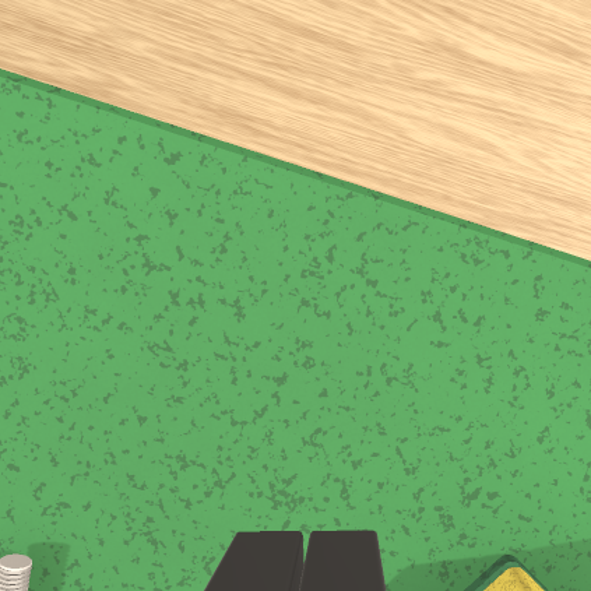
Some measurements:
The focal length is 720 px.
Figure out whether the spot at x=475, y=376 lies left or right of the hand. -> right
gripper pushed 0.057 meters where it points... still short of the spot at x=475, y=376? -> yep
